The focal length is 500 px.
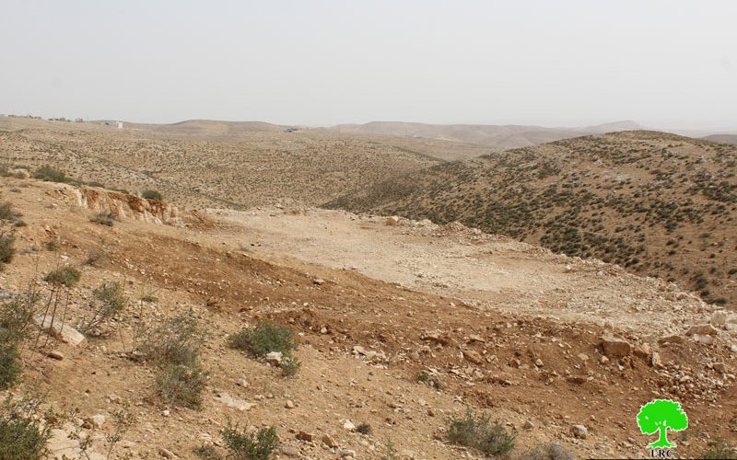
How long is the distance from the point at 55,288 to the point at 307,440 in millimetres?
4361

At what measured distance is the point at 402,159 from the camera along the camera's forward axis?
63969mm

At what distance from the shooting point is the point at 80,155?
40.9m

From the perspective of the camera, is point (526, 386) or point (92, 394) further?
point (526, 386)

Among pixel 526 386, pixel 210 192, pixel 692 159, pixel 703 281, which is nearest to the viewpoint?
pixel 526 386

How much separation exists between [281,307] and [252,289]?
865mm

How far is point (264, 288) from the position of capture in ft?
31.6

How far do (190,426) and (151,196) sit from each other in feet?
58.9

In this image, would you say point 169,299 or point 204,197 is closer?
point 169,299

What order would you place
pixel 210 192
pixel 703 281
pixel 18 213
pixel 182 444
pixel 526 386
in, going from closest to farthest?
pixel 182 444 → pixel 526 386 → pixel 18 213 → pixel 703 281 → pixel 210 192

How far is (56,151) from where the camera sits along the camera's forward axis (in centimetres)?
3900

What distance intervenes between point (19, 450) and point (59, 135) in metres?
59.8

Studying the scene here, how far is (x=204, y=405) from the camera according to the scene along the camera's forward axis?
204 inches

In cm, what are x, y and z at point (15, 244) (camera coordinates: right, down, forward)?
(-572, 23, 802)

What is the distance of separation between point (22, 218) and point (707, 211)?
80.9 feet

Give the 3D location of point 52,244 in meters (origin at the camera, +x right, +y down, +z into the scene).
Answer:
(-5.42, 0.25, 8.52)

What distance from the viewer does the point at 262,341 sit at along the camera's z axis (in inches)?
269

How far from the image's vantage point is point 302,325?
8297mm

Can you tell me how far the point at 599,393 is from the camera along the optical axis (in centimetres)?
725

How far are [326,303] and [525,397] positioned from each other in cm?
405

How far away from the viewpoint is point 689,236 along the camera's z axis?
20.0 m

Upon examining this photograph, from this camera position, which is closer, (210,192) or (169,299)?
(169,299)

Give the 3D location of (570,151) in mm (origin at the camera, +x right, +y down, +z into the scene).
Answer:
(15497, -6036, 37969)
